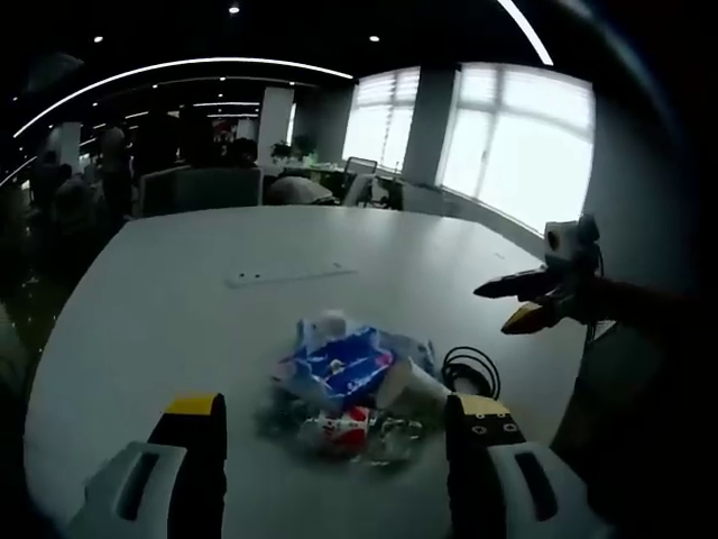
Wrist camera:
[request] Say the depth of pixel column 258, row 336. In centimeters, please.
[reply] 34
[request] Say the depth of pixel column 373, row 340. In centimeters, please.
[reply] 30
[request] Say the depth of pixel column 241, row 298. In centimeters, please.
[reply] 41
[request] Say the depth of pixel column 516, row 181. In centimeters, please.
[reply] 176
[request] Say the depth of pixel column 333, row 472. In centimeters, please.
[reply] 19
